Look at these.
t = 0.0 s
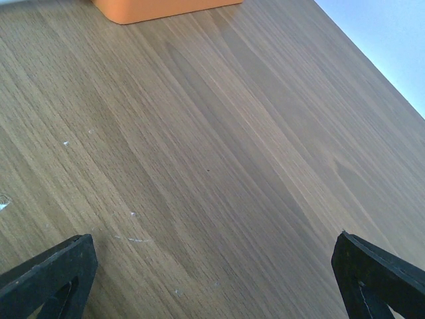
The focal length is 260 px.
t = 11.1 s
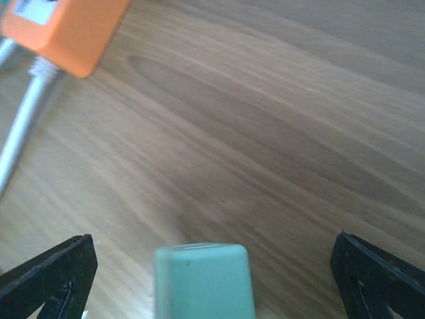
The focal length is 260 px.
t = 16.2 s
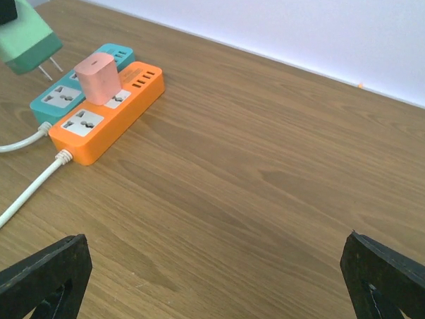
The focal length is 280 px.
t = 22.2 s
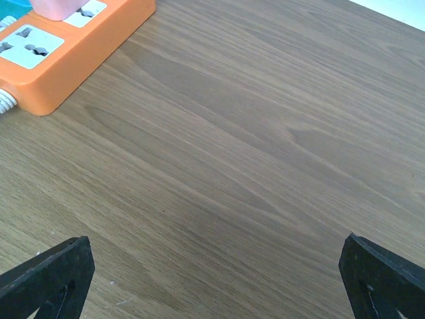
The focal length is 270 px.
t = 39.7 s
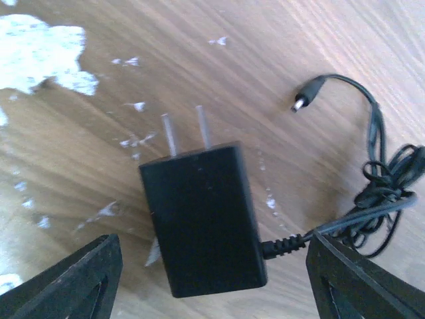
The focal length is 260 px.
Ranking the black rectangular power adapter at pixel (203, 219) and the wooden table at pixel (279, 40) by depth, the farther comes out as the wooden table.
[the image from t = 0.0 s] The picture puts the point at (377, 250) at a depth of 77 millimetres.
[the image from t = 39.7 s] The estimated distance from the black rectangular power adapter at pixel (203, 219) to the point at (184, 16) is 87 millimetres.
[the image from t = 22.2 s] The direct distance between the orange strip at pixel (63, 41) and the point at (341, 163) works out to 223 millimetres.
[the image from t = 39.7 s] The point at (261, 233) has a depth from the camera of 130 millimetres.
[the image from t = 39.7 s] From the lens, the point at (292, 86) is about 138 millimetres away.
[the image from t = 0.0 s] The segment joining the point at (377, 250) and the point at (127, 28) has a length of 184 millimetres.
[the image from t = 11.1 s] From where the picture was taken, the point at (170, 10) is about 147 millimetres away.
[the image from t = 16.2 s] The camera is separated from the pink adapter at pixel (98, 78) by 294 millimetres.
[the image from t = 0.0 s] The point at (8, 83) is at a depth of 120 millimetres.
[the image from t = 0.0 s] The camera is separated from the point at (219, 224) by 135 millimetres.
